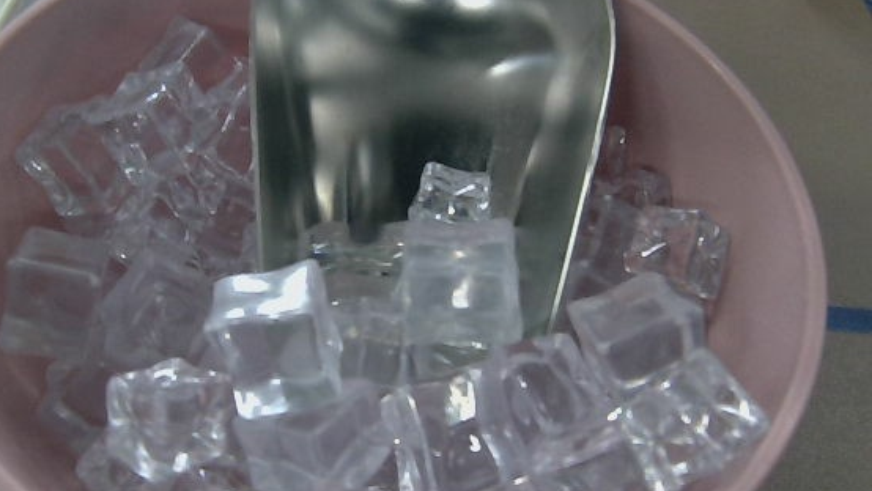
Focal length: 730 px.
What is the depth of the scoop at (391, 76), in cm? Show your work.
Actual size ~ 9.6 cm
Edge pixels: (251, 52), (603, 114)
Apparent size = sqrt((603 - 251)**2 + (114 - 52)**2) = 357 px
Depth = focal length * actual size / apparent size = 730 * 9.6 / 357 = 19.6 cm
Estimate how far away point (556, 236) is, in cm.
19.5
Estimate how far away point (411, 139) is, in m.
0.20
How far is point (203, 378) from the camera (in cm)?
16.2
